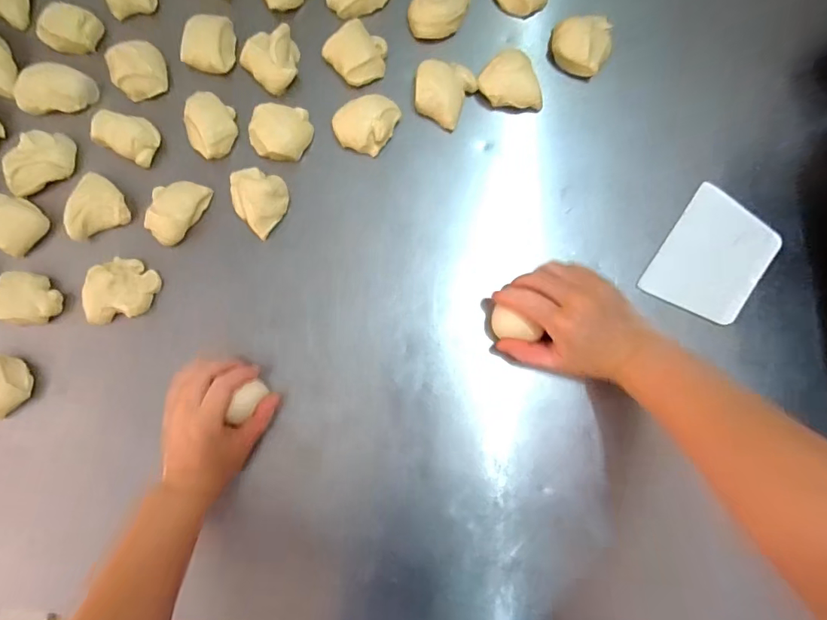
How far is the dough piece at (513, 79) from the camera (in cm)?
50.2
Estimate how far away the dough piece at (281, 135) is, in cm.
51.0
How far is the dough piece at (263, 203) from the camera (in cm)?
50.2
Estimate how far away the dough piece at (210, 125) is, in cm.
51.5
